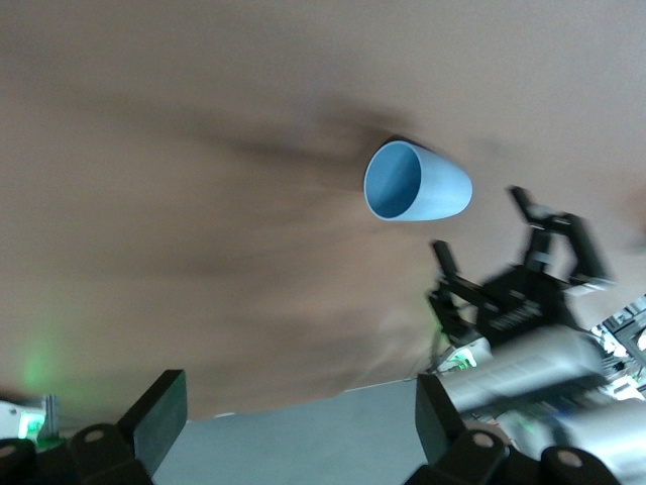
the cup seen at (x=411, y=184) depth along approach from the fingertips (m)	0.26
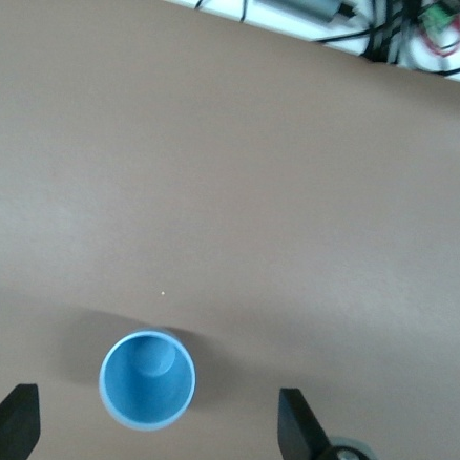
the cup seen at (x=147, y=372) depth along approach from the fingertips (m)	0.27
